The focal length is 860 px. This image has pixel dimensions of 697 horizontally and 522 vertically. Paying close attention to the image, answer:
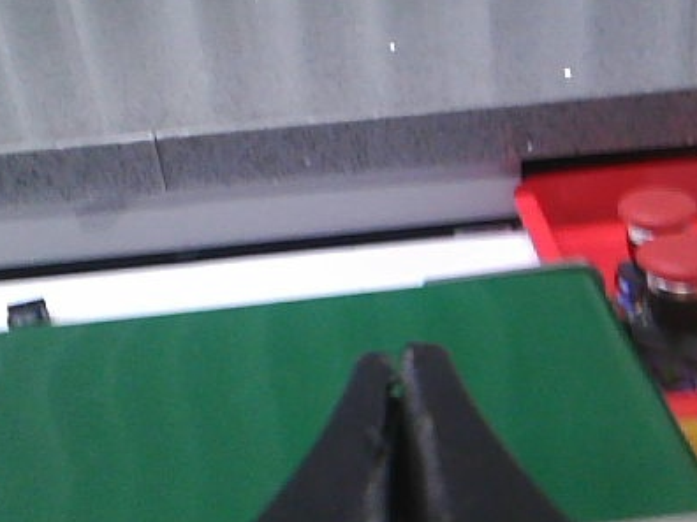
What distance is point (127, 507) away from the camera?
292 millimetres

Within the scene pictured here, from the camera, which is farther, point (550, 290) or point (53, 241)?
point (53, 241)

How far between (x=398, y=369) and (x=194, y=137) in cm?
43.5

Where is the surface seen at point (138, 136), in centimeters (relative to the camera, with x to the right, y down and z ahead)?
(-12.7, -7.6, 52.8)

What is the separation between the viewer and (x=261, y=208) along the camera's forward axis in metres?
0.573

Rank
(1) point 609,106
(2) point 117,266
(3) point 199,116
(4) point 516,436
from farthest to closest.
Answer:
(2) point 117,266, (3) point 199,116, (1) point 609,106, (4) point 516,436

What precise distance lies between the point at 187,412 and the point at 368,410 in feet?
0.804

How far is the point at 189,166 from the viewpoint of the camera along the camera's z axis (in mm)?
534

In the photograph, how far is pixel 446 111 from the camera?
51.5cm

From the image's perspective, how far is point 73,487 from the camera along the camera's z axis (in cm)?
30.3

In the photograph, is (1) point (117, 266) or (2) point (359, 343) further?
(1) point (117, 266)

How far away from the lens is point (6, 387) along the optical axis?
359mm

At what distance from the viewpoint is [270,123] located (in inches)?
20.59

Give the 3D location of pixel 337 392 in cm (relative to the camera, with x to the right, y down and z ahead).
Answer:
(-0.4, 4.9, 33.0)

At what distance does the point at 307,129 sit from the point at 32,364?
0.720 ft

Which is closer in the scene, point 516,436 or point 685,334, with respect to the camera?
point 516,436

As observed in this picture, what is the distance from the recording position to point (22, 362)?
14.68 inches

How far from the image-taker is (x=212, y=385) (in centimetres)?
34.2

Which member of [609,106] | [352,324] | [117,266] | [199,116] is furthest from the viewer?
[117,266]

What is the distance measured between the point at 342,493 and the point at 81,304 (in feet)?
1.633

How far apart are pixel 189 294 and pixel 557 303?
0.262 metres

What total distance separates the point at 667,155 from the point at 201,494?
0.381 meters

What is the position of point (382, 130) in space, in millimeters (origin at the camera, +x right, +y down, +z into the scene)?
(21, -79, 521)
